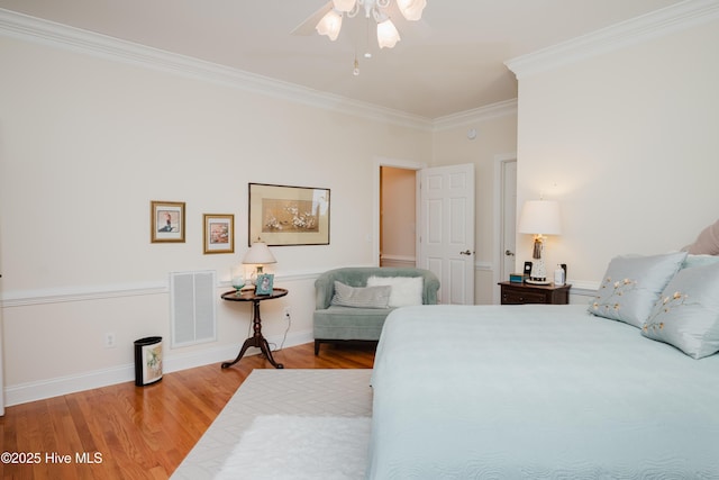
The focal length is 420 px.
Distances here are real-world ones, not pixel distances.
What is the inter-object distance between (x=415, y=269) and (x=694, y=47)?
302 cm

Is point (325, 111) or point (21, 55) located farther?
point (325, 111)

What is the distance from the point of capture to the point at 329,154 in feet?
16.0

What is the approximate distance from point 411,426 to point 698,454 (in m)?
0.78

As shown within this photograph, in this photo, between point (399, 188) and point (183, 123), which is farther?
point (399, 188)

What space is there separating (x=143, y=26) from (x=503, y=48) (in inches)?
113

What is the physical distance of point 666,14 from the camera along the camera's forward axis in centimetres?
298

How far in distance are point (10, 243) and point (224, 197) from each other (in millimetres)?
1651

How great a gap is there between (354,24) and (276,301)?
2762 millimetres

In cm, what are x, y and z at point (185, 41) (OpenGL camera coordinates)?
(-141, 162, -342)

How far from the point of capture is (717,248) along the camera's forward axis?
255 cm

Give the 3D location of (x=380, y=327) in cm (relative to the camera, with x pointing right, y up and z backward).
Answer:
(21, -86, -415)

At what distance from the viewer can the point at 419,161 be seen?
5.78 metres

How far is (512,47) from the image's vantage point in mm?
3543

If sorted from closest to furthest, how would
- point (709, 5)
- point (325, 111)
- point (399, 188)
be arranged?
point (709, 5)
point (325, 111)
point (399, 188)

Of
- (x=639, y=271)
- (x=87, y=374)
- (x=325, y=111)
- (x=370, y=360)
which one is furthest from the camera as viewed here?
(x=325, y=111)

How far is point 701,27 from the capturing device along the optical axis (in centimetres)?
292

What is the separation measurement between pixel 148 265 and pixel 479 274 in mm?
3816

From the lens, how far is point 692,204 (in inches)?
117

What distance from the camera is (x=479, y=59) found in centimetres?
375

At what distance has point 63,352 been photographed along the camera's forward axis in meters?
3.26

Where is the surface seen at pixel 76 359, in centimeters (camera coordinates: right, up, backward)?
(-223, -94, -331)

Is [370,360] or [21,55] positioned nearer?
[21,55]
